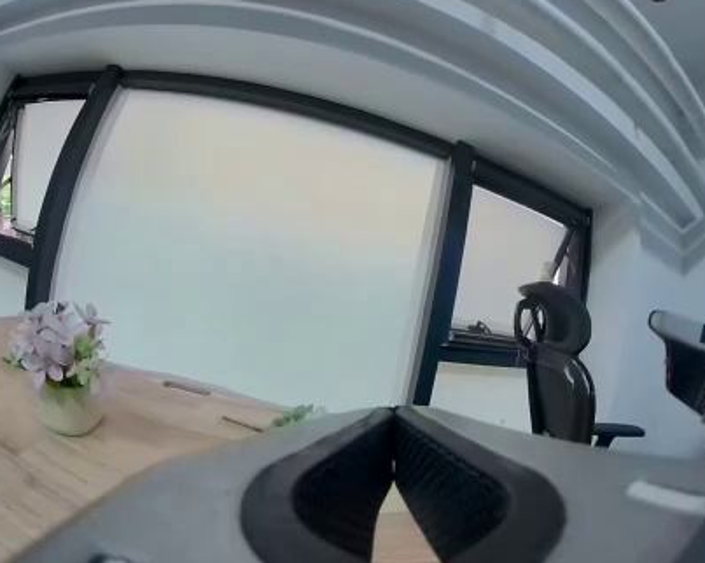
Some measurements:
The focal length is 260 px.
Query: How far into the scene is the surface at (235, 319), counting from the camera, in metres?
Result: 0.962 metres
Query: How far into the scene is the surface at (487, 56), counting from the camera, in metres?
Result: 0.739 metres
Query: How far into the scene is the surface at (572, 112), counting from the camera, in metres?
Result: 0.800 metres
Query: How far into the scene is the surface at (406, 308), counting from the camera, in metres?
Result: 1.058 metres
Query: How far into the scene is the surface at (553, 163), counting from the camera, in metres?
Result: 0.912 metres
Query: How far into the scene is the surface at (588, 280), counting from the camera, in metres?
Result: 1.109 metres
